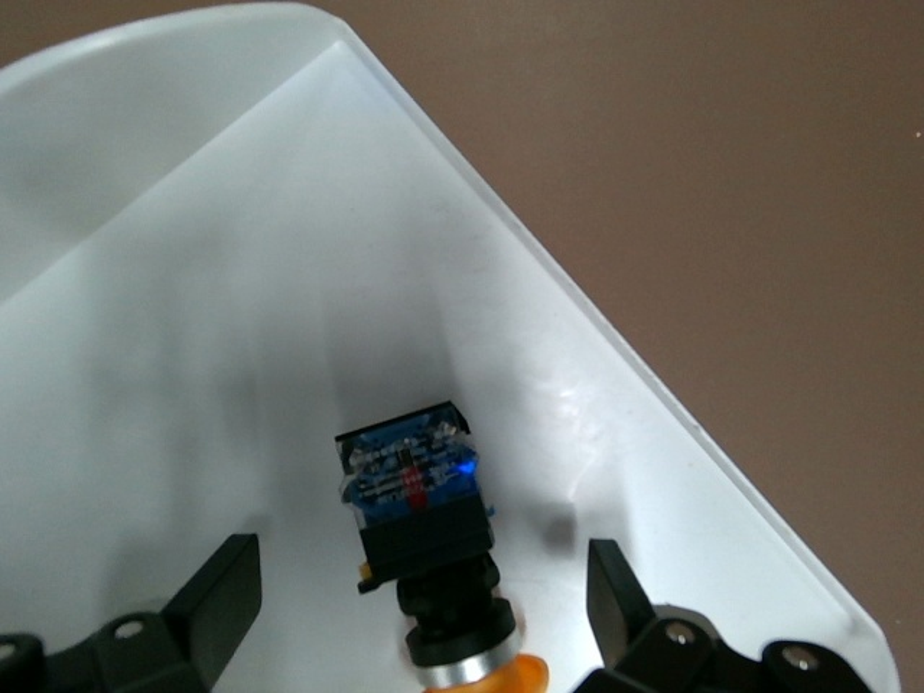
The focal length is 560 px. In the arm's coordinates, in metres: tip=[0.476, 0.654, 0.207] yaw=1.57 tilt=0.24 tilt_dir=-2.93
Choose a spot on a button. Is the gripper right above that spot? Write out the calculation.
Button: at (416, 490)
Going straight down, the gripper lands at: (428, 552)
Gap right in the picture ≈ -0.001 m
Gap up in the picture ≈ 0.020 m
Picture right, in the arm's axes = (cos(yaw), sin(yaw)) = (cos(1.57), sin(1.57)) = (0.001, 1.000)
Picture up, in the arm's axes = (-sin(yaw), cos(yaw)) = (-1.000, 0.001)
Move = gap right × picture right + gap up × picture up = -0.001 × (0.001, 1.000) + 0.020 × (-1.000, 0.001) = (-0.020, -0.001) m
Target = tip + move = (0.476, 0.654) + (-0.020, -0.001) = (0.456, 0.653) m
Distance to move = √((-0.020)² + (-0.001)²) = 0.02002 m
Lined up (within 0.02 m)? 0.02002 ≥ 0.02, so no
